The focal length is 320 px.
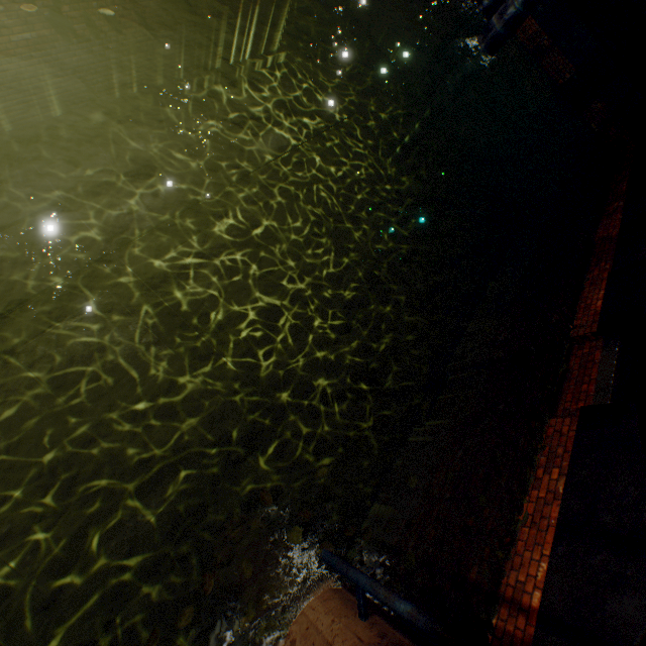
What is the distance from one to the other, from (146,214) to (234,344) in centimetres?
353

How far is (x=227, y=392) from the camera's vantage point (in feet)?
22.6

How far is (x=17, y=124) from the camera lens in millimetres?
5891

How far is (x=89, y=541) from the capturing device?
5.35m

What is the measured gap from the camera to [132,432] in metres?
6.10

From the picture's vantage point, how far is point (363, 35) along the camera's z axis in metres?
12.2

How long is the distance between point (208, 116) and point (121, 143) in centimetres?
244

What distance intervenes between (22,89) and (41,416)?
563 centimetres

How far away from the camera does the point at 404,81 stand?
489 inches

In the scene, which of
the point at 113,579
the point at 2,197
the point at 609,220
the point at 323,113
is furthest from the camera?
the point at 323,113

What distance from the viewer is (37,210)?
6.14 meters

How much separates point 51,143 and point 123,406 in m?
5.32

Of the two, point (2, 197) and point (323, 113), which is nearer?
point (2, 197)

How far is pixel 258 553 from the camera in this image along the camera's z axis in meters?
4.07

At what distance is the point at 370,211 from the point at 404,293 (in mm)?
3146

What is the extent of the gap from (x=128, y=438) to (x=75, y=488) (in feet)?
3.38

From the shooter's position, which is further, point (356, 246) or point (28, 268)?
point (356, 246)

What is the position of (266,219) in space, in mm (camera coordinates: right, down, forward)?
(-1553, -2868, 8953)

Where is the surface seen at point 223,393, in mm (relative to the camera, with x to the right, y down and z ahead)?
(-2115, 1492, 6871)

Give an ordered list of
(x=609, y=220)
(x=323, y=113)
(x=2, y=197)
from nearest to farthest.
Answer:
(x=2, y=197), (x=609, y=220), (x=323, y=113)

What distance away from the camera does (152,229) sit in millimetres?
7309

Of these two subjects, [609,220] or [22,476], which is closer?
[22,476]

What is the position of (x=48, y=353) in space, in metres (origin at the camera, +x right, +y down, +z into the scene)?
(-5.02, 0.56, 5.92)
